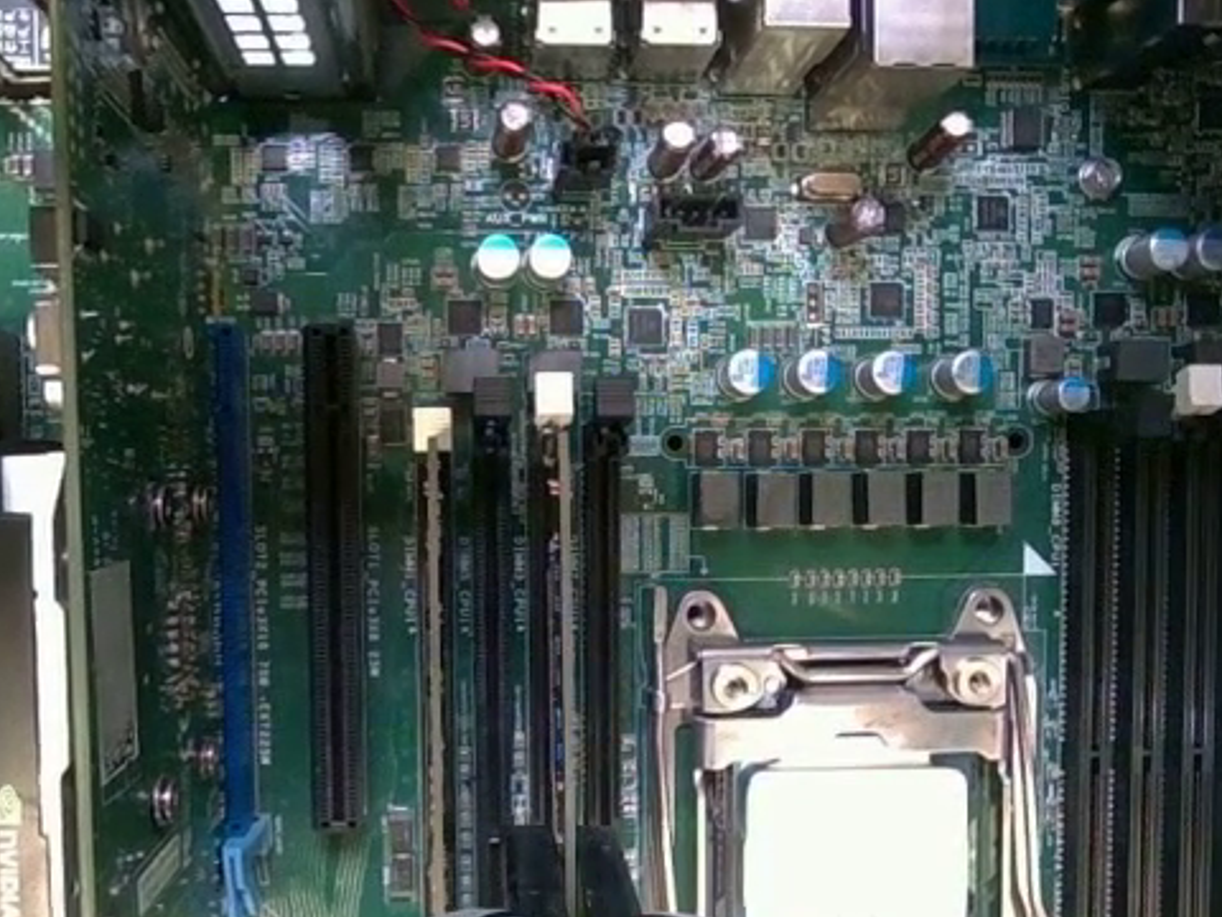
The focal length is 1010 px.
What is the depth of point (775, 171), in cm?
18.6
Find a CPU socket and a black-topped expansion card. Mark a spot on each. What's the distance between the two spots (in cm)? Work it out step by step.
CPU socket: at (846, 821), depth: about 18.5 cm
Black-topped expansion card: at (19, 770), depth: about 11.5 cm
Difference across the image: about 12.3 cm
Depth difference = 18.5 - 11.5 = 7.0 cm
Total distance = sqrt(difference across the image^2 + depth difference^2) = sqrt(12.3^2 + 7.0^2) = 14.2 cm
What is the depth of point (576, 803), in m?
0.185
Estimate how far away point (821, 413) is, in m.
0.188
